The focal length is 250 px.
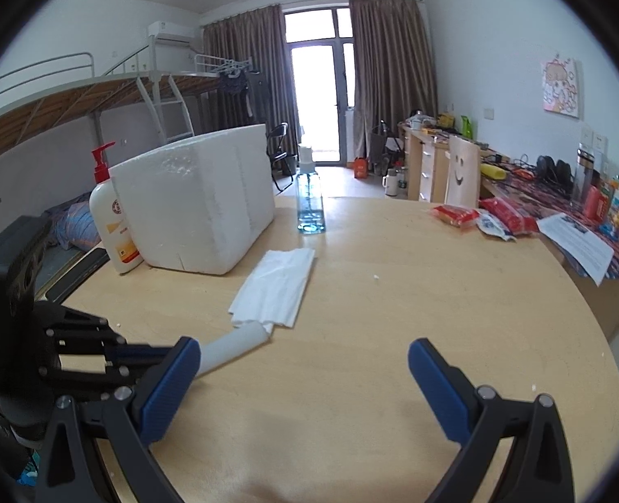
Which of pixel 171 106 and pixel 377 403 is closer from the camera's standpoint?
pixel 377 403

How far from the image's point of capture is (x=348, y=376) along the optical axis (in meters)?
0.17

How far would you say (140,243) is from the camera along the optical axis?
29.6 centimetres

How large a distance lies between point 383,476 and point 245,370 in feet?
0.43

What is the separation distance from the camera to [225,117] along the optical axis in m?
3.34

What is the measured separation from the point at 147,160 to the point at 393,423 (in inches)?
13.08

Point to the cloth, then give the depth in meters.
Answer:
(276, 289), 0.245 meters

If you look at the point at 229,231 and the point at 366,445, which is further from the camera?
the point at 229,231

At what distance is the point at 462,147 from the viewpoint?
718 mm

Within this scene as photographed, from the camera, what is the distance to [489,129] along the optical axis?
1.36 metres

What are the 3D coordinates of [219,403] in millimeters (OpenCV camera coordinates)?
(-67, 113, 154)

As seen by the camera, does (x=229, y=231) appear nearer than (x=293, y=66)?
Yes

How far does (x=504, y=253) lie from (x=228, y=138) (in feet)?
1.32

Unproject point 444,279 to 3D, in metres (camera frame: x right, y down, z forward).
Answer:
(0.155, 0.030, 0.257)

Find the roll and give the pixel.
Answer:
(234, 346)

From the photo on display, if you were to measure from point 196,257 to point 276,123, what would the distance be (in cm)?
354.0

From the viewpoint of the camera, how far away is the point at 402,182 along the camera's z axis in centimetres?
243.7

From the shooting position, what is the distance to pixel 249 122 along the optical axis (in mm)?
3295

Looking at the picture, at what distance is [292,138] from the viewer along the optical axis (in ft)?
11.14
